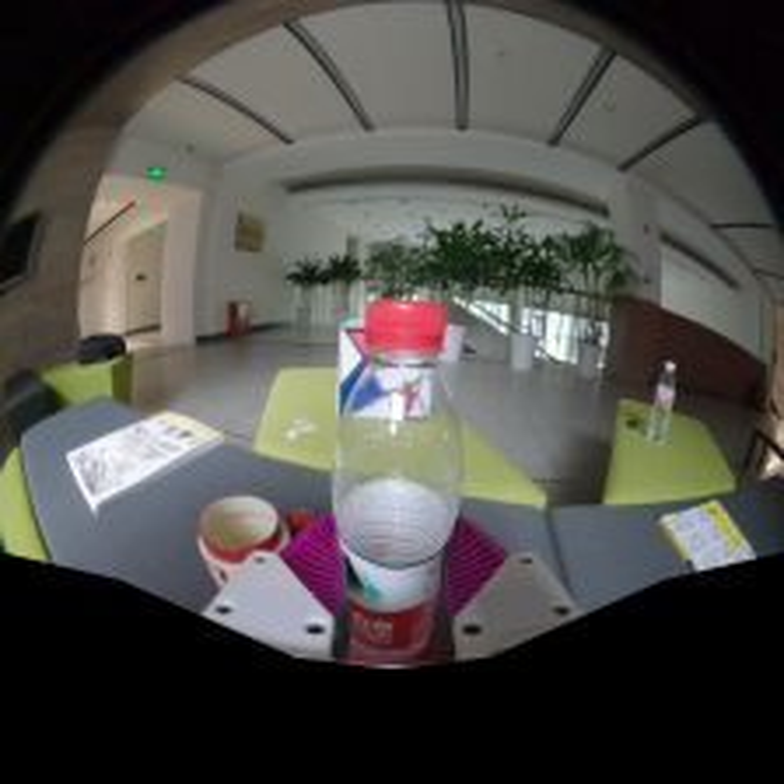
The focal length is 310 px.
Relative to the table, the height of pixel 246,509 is 80 mm.
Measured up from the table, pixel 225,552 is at 84 mm.
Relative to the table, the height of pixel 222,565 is 71 mm.
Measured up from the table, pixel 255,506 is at 83 mm.
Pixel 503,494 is 0 mm above the table.
